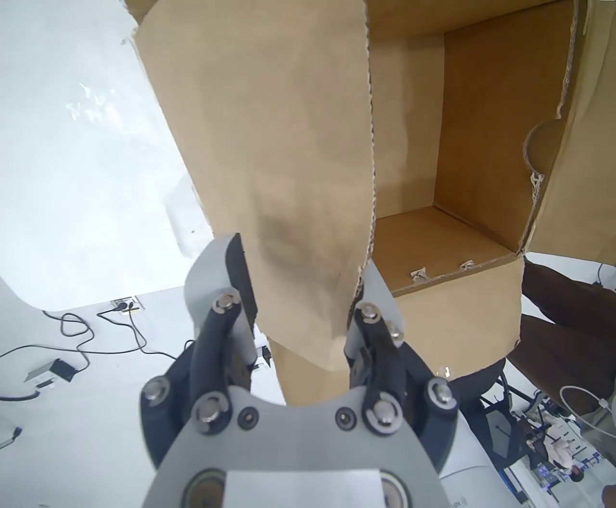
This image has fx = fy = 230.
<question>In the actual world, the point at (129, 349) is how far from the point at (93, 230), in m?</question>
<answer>They're about 1.244m apart.</answer>
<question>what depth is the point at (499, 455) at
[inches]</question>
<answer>Close to 51.1in.</answer>
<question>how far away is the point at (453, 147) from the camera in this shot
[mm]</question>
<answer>295mm from the camera.</answer>
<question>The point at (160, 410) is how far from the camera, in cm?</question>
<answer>Approximately 6.1cm.</answer>
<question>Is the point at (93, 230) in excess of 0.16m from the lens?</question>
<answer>yes</answer>
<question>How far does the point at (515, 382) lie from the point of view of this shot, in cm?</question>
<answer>About 156.2cm.</answer>
